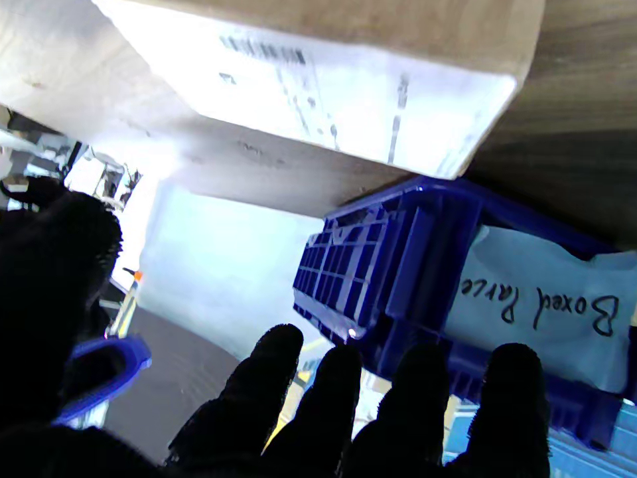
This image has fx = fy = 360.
1. need distance pixel [49, 58] to pixel [553, 290]
Use cm.
46.1 cm
2. need distance pixel [136, 132] to pixel [5, 38]
Use cm.
18.7 cm
3. need distance pixel [395, 220] to pixel [206, 199]
Use cm.
75.6 cm
